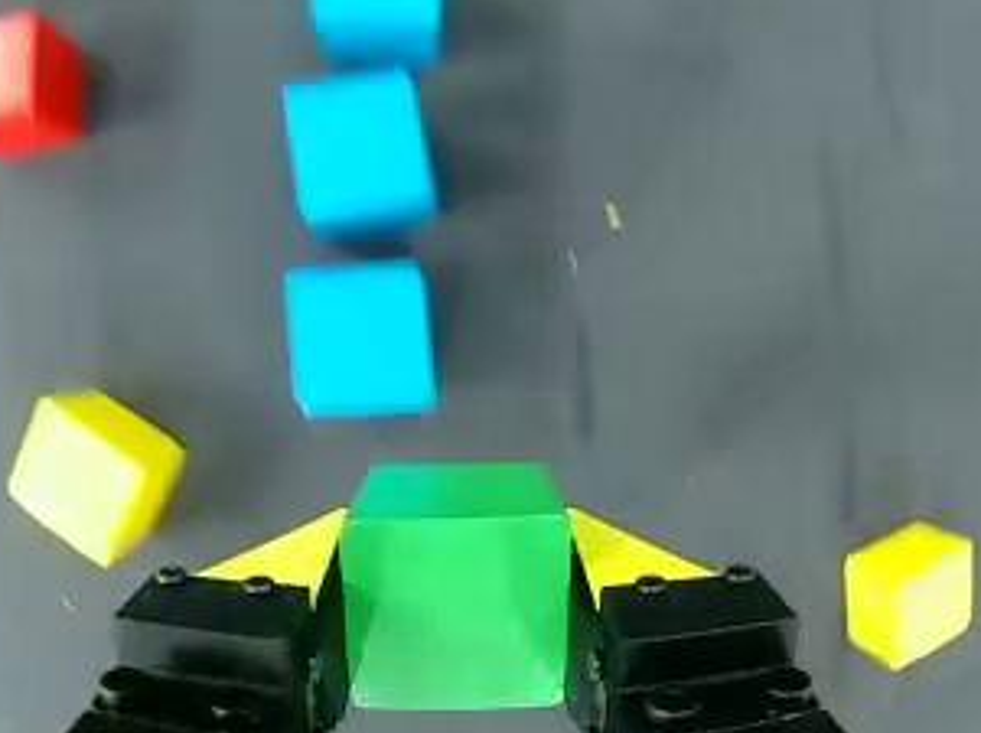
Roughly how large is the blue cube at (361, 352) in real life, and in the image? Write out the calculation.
Physical size ≈ 3.4 cm
Opposite edges: (354, 264), (367, 416)
Apparent size = √((367 - 354)² + (416 - 264)²) = 153 px
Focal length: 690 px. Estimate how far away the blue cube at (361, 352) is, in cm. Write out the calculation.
Distance = focal length · physical size / apparent size = 690 · 3.4 / 153 = 15.3 cm
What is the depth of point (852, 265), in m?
0.19
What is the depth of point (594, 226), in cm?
18.5
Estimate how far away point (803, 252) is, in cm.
18.9
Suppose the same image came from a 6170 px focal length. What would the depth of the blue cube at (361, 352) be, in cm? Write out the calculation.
Distance = focal length · physical size / apparent size = 6170 · 3.4 / 153 = 137.1 cm
